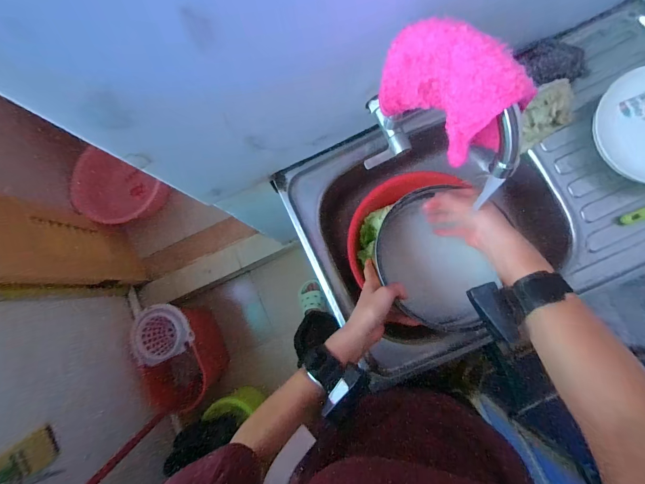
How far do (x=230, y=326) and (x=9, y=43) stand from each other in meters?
1.159

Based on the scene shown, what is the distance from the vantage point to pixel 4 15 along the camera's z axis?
23.9 cm

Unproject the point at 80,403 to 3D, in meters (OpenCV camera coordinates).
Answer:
(-0.766, 0.510, 0.941)

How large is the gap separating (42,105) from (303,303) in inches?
40.39

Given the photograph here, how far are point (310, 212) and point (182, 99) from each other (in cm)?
27.3

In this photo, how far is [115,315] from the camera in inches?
41.97

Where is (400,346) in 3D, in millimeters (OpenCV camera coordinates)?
(137, 184, 525)

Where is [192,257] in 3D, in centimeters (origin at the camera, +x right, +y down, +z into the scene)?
(-53.2, 6.4, 120.9)

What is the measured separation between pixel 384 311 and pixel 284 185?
29.0 centimetres

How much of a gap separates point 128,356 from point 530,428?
1.096 meters

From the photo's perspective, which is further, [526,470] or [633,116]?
[633,116]

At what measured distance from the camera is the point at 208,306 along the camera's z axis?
4.023 feet

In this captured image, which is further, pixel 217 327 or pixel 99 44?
pixel 217 327

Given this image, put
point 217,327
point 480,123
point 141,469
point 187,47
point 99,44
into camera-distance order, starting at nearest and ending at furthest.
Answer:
1. point 480,123
2. point 99,44
3. point 187,47
4. point 141,469
5. point 217,327

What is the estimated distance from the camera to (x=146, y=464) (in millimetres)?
869

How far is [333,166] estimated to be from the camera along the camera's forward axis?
0.576 meters

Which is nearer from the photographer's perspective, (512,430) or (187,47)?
(187,47)

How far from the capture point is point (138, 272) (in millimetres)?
1114

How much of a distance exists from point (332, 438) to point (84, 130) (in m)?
0.525

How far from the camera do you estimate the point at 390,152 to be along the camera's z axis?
0.469 metres

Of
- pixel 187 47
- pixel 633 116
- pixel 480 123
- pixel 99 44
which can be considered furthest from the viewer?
pixel 633 116

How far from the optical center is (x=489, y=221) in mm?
383

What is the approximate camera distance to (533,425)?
438mm
